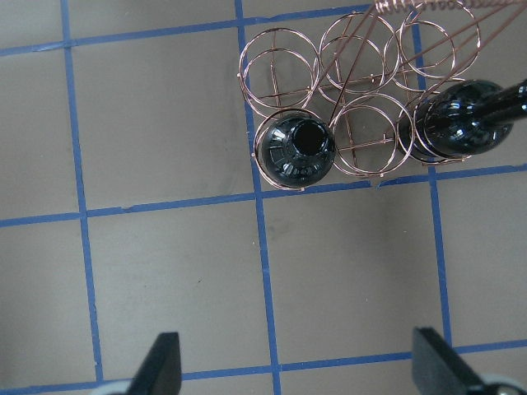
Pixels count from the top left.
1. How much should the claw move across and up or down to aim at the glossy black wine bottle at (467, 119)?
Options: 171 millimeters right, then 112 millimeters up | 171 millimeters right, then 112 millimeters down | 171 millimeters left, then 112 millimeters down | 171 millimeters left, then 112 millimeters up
171 millimeters right, then 112 millimeters up
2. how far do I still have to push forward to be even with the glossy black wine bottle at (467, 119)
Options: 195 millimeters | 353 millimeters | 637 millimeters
195 millimeters
